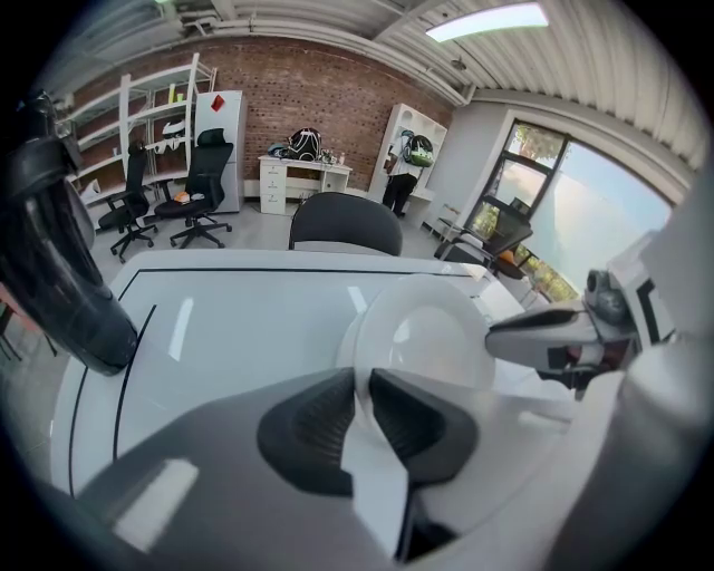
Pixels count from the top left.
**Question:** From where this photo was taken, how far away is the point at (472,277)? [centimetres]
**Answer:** around 36.2cm

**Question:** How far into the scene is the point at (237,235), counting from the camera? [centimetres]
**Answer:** around 152.6cm

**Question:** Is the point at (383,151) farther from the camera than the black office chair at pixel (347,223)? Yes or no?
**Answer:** yes

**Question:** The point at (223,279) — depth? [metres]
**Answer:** around 0.180m

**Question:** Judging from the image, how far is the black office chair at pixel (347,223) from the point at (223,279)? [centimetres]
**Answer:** around 50.1cm

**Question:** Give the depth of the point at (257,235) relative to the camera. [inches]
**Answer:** around 63.7in

